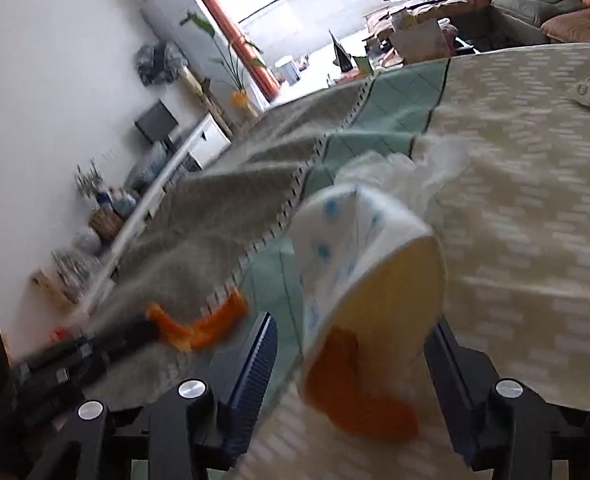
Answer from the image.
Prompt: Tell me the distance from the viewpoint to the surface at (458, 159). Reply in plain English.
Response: It's roughly 16.4 cm from the lens.

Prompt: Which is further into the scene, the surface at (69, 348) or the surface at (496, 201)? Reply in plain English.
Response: It's the surface at (69, 348).

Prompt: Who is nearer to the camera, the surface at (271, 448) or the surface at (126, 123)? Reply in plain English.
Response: the surface at (271, 448)

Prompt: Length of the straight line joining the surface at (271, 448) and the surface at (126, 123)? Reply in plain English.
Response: roughly 283.6 cm

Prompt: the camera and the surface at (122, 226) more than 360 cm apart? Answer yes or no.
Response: No

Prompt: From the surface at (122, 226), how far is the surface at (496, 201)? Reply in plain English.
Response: They're about 209.1 cm apart.

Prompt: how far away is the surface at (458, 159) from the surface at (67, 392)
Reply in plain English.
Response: They're about 23.8 cm apart.

